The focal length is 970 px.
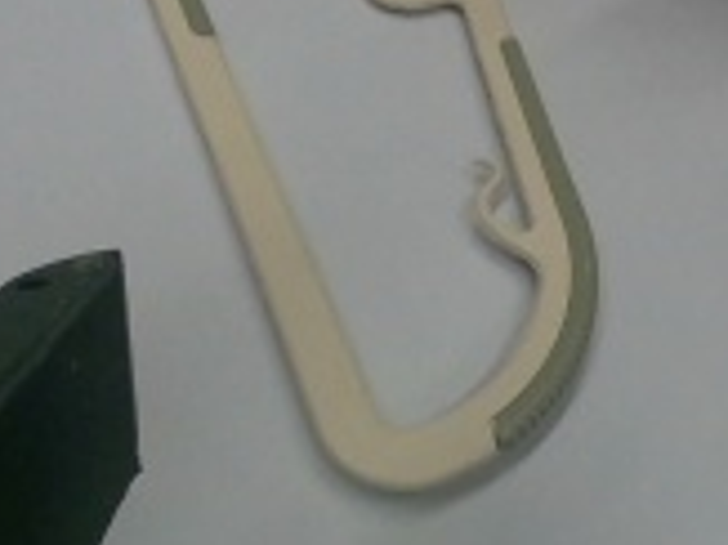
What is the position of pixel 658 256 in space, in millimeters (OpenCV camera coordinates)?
(67, -4, 219)

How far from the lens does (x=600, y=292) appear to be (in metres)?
0.212

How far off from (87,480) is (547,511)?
111 millimetres

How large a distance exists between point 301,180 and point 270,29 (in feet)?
0.187

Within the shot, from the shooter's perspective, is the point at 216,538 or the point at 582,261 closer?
the point at 216,538

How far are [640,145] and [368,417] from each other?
107mm

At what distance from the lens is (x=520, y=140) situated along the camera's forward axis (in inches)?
9.26

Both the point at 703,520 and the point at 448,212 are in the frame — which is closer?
the point at 703,520

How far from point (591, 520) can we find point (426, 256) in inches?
2.64

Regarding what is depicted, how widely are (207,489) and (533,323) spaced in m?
0.073

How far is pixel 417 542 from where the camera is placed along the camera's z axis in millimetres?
174

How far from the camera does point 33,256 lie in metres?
0.208

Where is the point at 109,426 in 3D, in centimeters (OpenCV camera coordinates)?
(-2.4, 1.5, 9.4)

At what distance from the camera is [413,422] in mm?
189

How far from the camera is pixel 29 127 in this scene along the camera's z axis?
0.232 meters

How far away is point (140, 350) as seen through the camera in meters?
0.195

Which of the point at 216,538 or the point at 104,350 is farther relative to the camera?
the point at 216,538

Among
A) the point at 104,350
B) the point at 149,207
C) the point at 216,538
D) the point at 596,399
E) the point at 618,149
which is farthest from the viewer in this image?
the point at 618,149

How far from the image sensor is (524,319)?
8.11 inches

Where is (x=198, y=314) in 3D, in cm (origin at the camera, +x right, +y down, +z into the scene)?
(-3.4, 0.9, 20.1)

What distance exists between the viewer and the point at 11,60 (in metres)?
0.247

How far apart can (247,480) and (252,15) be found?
0.138 meters

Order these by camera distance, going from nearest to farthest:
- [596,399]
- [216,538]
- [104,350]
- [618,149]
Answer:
1. [104,350]
2. [216,538]
3. [596,399]
4. [618,149]
